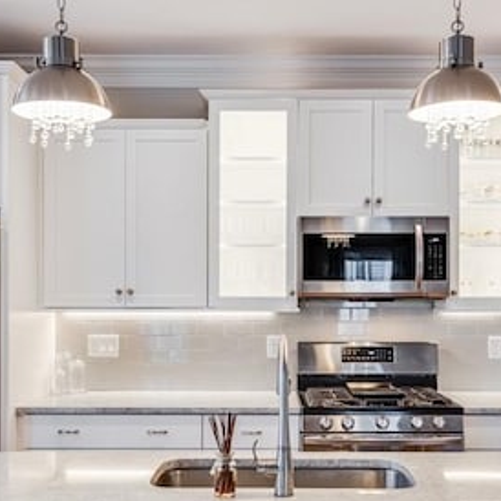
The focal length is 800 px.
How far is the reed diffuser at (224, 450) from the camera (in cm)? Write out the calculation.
Edges: (222, 414), (222, 496)
Real span ≈ 21.3 cm
Apparent span = 496 − 414 = 82 px
Depth = focal length × real span ÷ apparent span = 800 × 21.3 ÷ 82 = 207.8 cm
